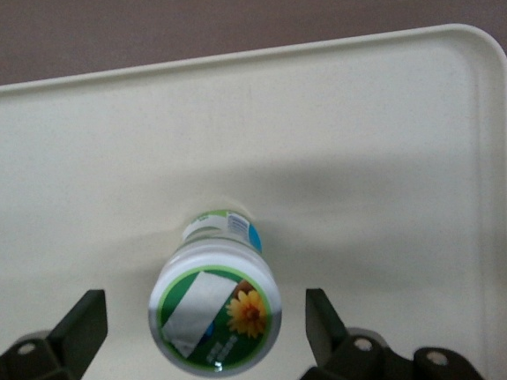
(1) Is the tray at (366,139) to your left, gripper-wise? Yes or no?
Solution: No.
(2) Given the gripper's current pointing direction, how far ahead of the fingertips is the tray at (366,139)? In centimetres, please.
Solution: 6.6 cm.
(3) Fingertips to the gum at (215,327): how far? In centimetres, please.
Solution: 2.0 cm.
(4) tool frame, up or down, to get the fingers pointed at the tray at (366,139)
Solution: Up.
